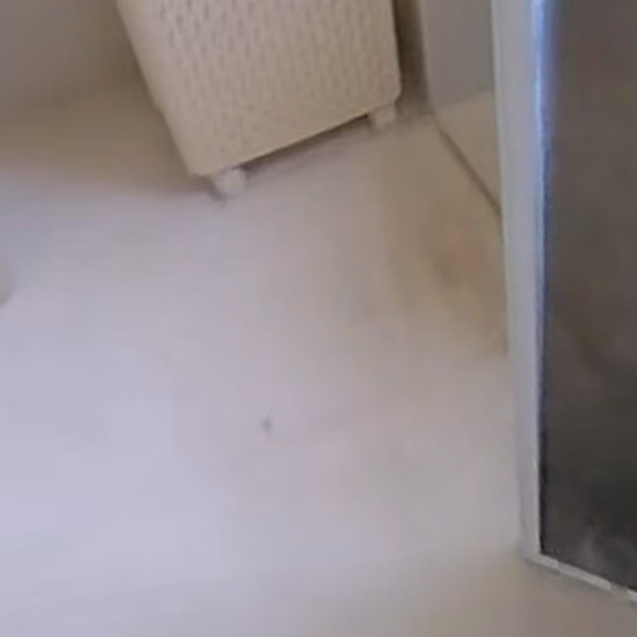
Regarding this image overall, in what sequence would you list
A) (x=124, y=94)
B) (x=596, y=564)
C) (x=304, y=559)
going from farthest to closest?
(x=124, y=94) > (x=304, y=559) > (x=596, y=564)

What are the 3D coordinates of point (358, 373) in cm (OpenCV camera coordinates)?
(5.2, 7.0, 143.1)

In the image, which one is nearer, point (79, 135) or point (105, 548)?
point (105, 548)

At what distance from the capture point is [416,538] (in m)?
1.314

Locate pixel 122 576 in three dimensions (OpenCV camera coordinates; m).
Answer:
(-0.234, 0.306, 1.345)

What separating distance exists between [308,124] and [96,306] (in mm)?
384

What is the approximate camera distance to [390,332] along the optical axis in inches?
56.94

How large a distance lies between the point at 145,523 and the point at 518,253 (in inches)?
30.28

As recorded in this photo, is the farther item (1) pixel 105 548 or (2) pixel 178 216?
(2) pixel 178 216

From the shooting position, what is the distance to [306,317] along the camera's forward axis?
4.843ft

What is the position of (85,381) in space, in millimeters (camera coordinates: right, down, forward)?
(-307, 81, 1451)

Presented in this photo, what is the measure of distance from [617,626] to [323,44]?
0.776 m

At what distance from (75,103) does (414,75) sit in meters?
0.569

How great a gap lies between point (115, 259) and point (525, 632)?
72.2 cm

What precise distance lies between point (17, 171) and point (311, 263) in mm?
490

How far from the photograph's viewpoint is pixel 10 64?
1.666m

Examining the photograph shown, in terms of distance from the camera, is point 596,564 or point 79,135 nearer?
point 596,564

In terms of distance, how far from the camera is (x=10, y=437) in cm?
141.2

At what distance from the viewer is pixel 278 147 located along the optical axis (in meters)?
1.519

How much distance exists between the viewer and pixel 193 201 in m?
1.576

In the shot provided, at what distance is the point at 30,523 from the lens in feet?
4.488

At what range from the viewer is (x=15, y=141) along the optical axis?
1762mm

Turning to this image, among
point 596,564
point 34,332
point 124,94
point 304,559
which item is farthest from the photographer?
point 124,94
